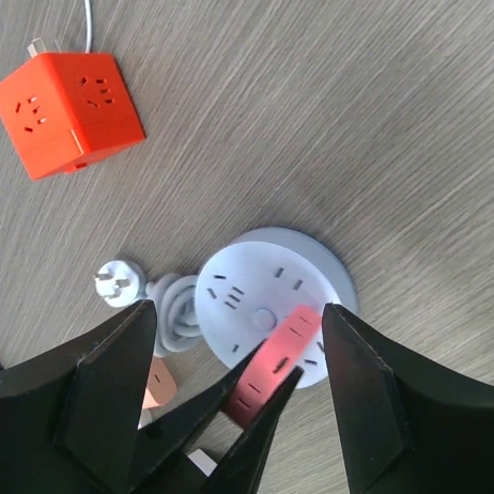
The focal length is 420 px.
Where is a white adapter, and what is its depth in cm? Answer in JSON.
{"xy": [273, 269], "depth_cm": 24.1}
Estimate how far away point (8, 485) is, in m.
0.063
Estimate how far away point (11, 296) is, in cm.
44.7
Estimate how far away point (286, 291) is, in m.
0.242
